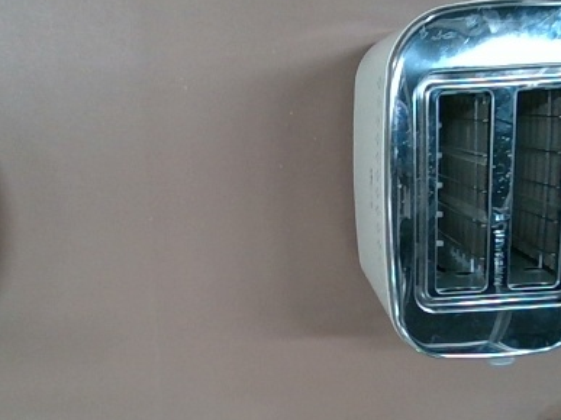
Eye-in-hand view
Could you check which is nearer to the camera, the toaster at x=484, y=177 or the point at x=223, y=138? toaster at x=484, y=177
Tell me the distance from the viewpoint to the point at x=93, y=409. Use cm. Roughly is fine. Leave out the unit. 60
From where this photo was taken, how far away is the point at x=222, y=93 (cm)? Roughly is fine. Leave out the unit. 55
Relative to the camera, is the point at x=418, y=306 farther off than the point at x=206, y=416? True or false? false
Depth estimate for the point at x=147, y=393, please. Use cm. Roughly is fine. Leave out the unit. 60
Can you estimate how far the point at x=147, y=393 is from the toaster at x=484, y=177 (cm)? Roughly is fine. Leave out the unit. 42
What's the 3D distance the point at x=418, y=306 to the point at x=222, y=93 (cm)? Roughly is fine. Leave out the unit. 28
Depth estimate for the point at x=121, y=45, please. Use cm. Roughly is fine. Leave out the unit. 54
